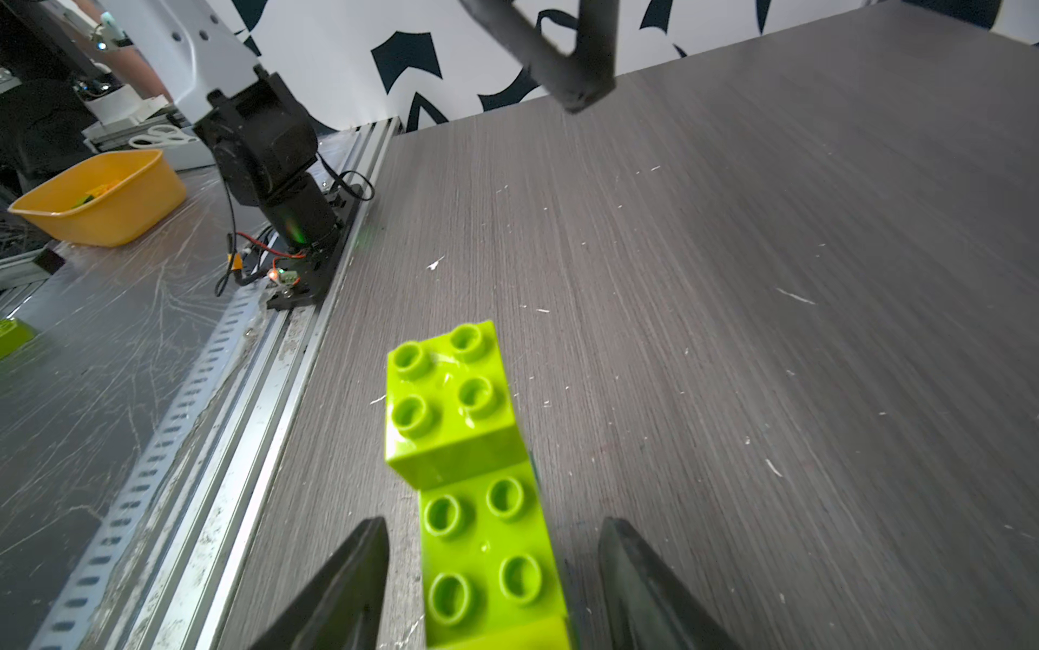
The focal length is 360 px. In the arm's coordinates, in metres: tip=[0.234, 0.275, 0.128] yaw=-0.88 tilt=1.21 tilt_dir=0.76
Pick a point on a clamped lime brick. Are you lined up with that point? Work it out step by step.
Clamped lime brick: pixel (452, 431)
Going straight down, the gripper lands at: (502, 535)
Error right in the image: about -0.007 m
Error up in the image: about 0.015 m
Image right, in the arm's axes = (cos(yaw), sin(yaw)) = (cos(-0.88), sin(-0.88)) = (0.637, -0.771)
Image up, in the arm's axes = (-sin(yaw), cos(yaw)) = (0.771, 0.637)
Move = error right * image right + error up * image up = -0.007 * (0.637, -0.771) + 0.015 * (0.771, 0.637) = (0.007, 0.015) m
New position = tip + move = (0.234, 0.275) + (0.007, 0.015) = (0.241, 0.290) m
Distance to move = sqrt(0.007^2 + 0.015^2) = 0.017 m
Lined up (within 0.02 m)? 0.017 < 0.02, so yes
